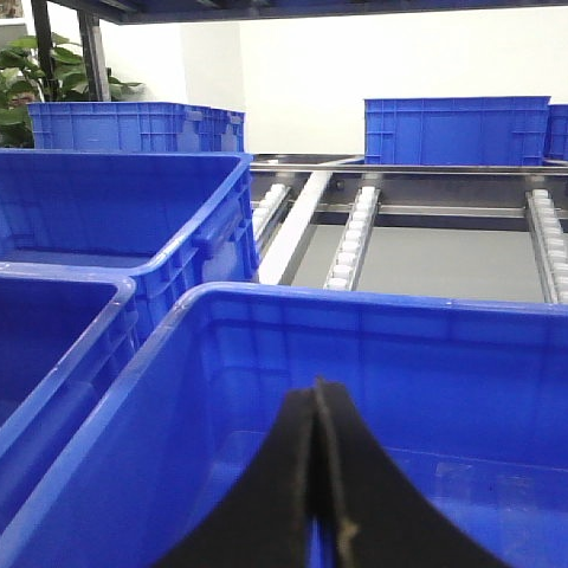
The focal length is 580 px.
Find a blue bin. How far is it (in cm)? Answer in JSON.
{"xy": [163, 219], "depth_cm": 84.9}
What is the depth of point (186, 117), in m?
1.580
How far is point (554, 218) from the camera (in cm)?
95.4
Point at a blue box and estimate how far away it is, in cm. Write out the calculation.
Location: (130, 127)
Opposite edges: (32, 127), (200, 127)
Span in the image = 200 - 32 = 168 px
Actual span: about 48.8 cm
Depth = focal length * actual span / span in the image = 580 * 48.8 / 168 = 168.5 cm
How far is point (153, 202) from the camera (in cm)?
84.1
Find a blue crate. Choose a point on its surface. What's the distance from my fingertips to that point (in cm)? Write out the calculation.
Where the fingertips would meet: at (318, 430), depth: about 11.7 cm
Blue crate: at (485, 130), depth: about 141.5 cm
Forward = object depth - fingertip depth = 141.5 - 11.7 = 129.8 cm
Right of the fingertips: about 43.6 cm
Down from the fingertips: about -37.0 cm
Straight-line distance = sqrt(forward^2 + right^2 + down^2) = sqrt(129.8^2 + 43.6^2 + (-37.0)^2) = 141.8 cm
